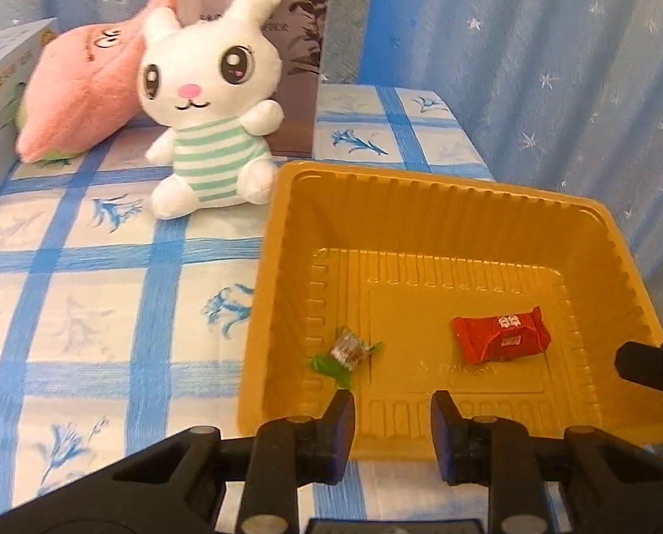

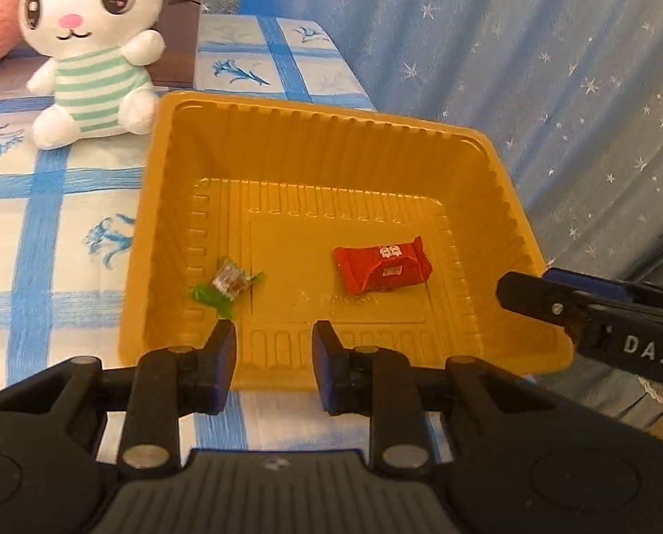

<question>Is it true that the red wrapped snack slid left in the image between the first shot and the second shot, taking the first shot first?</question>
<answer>yes</answer>
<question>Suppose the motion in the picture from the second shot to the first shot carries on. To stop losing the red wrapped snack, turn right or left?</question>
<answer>right</answer>
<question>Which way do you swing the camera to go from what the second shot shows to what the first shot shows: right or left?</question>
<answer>left</answer>
